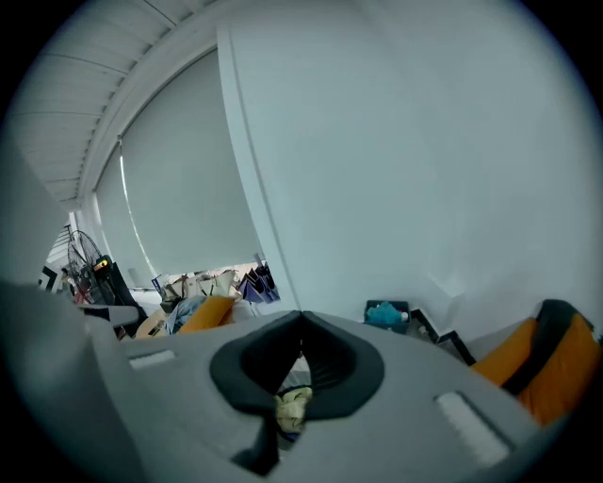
Input: If you measured straight from the spot at (174, 240) to the spot at (413, 293) with a ruler, what would you get?
Output: I'd say 195.7 cm.
Input: What's the range from the camera to the spot at (385, 199)?
Output: Approximately 63.3 cm.
Input: How far back from the spot at (340, 140) is the spot at (413, 293) along the optical axis?
Output: Around 20.2 cm deeper.
Input: How far away does the spot at (255, 314) sit from the point where this was shot?
Output: Around 94.6 cm.
Input: does the spot at (174, 240) exceed 160 cm in distance from the camera
Write 1 for yes and 0 for no.
Output: 0
Input: What's the distance from my viewpoint to the spot at (349, 310)?
Output: Somewhere near 86.8 cm.
Input: Depth of the spot at (434, 229) from the viewer?
Output: Approximately 63.4 cm.
